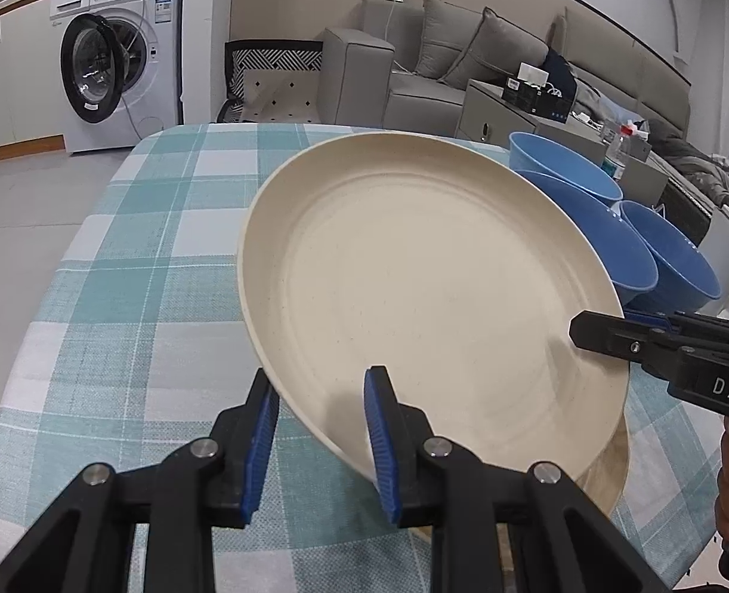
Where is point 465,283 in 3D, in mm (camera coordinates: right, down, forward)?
(50, -6, 177)

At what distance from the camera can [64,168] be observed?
1159mm

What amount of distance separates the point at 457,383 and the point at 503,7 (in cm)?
238.7

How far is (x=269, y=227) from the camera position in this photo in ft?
0.486

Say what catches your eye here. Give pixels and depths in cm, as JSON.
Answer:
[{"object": "checked cloth", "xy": [136, 245], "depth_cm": 27.3}]

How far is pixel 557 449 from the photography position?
0.132 metres

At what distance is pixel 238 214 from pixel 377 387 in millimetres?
277

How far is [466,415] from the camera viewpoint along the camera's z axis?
0.467ft

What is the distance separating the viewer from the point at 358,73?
1.141m

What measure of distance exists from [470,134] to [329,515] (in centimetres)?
119.9

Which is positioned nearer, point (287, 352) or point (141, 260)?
point (287, 352)

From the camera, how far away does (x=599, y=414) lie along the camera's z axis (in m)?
0.138

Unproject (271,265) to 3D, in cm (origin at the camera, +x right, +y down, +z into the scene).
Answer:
(-3.8, -1.3, 14.6)

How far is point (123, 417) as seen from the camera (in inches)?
6.72

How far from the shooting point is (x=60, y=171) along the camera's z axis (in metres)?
1.139

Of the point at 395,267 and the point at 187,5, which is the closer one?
the point at 395,267

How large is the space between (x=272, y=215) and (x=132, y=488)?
12.0 cm

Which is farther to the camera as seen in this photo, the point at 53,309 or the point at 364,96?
the point at 364,96
